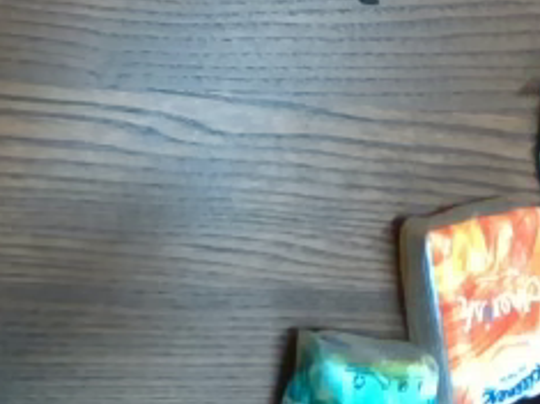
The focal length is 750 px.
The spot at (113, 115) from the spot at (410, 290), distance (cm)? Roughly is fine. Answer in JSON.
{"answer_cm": 13}
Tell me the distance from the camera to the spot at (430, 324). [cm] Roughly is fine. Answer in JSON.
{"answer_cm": 29}
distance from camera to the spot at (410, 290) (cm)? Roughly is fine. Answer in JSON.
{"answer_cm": 30}
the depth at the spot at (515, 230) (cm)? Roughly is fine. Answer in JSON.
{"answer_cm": 29}
